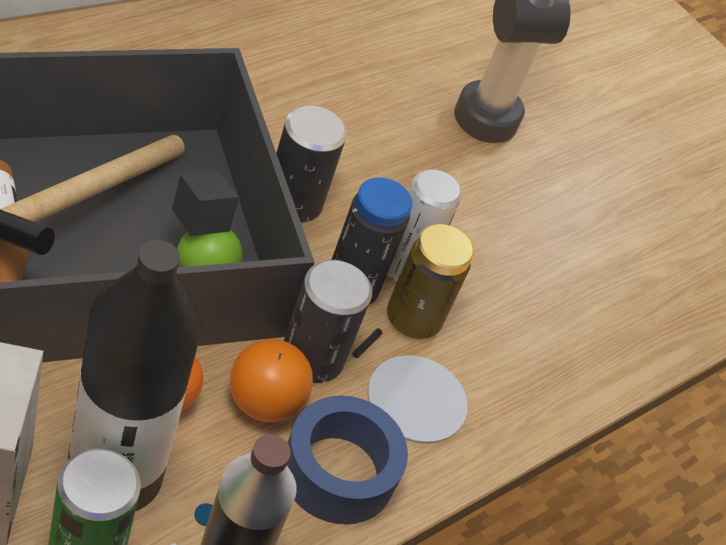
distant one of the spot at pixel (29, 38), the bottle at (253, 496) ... the spot at pixel (29, 38)
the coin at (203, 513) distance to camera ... 1.2 metres
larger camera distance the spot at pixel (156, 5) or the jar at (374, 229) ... the spot at pixel (156, 5)
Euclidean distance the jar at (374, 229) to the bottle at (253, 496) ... 0.3 metres
